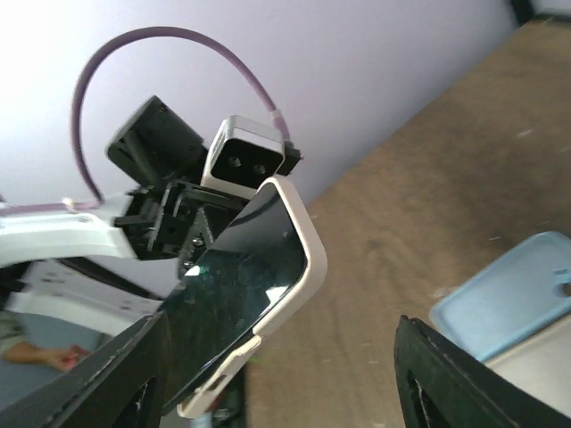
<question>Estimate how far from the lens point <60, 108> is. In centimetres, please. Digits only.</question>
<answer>62.3</answer>
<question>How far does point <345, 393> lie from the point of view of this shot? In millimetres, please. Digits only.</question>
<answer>424</answer>
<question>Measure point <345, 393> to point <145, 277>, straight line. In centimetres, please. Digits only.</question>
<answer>62.8</answer>
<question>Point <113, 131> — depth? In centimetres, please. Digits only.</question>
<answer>66.0</answer>
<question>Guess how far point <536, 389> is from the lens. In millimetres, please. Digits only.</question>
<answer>297</answer>
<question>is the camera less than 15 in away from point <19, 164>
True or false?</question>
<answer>false</answer>
